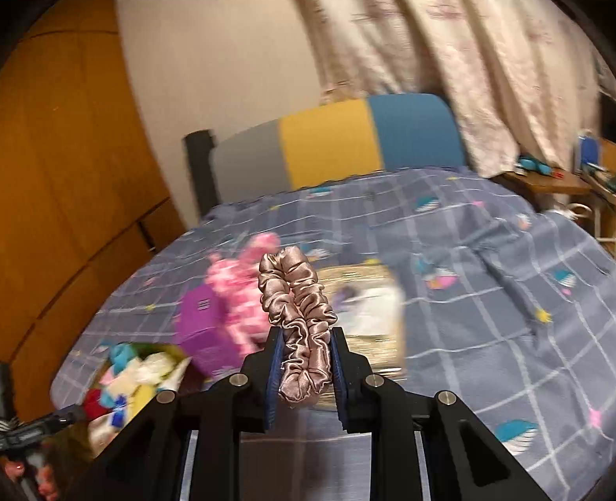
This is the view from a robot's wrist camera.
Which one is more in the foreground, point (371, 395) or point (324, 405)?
Point (371, 395)
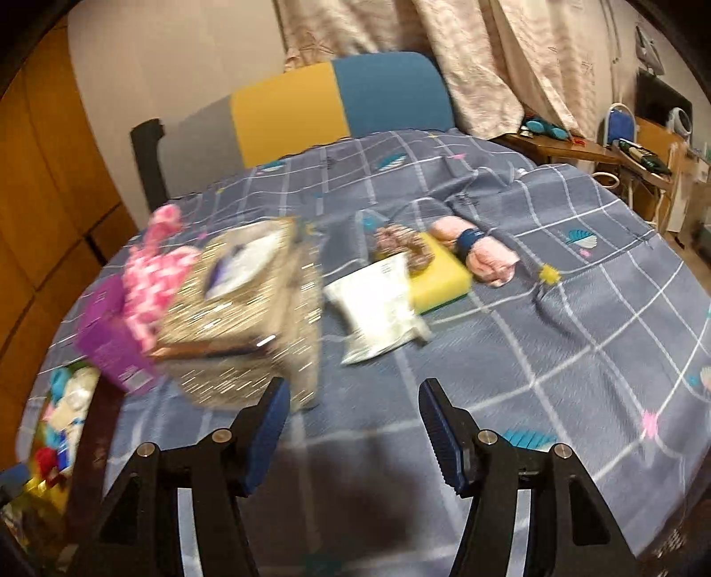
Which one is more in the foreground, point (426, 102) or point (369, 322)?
Point (369, 322)
